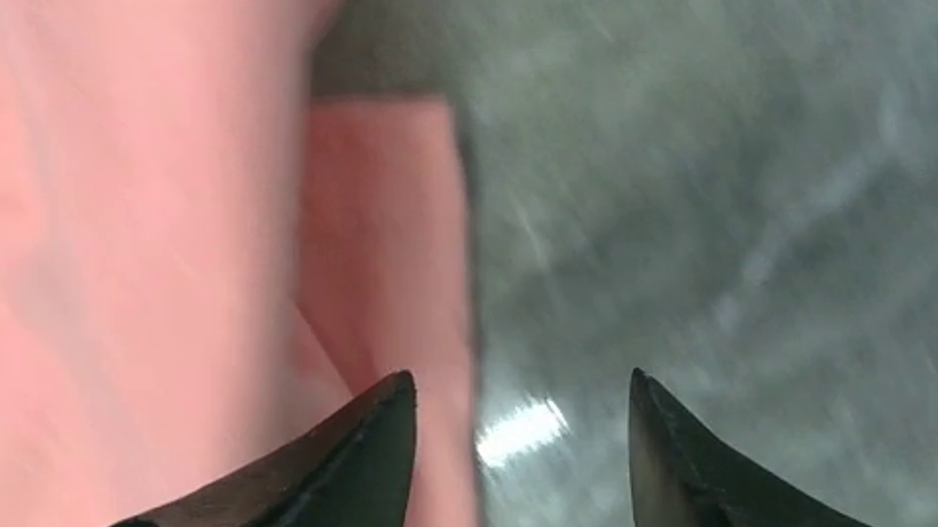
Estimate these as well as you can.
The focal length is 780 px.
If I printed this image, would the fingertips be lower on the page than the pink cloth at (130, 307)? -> yes
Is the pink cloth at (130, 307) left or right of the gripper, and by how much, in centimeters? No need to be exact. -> 9 left
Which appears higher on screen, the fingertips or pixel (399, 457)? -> the fingertips
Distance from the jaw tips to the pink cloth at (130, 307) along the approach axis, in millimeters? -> 27
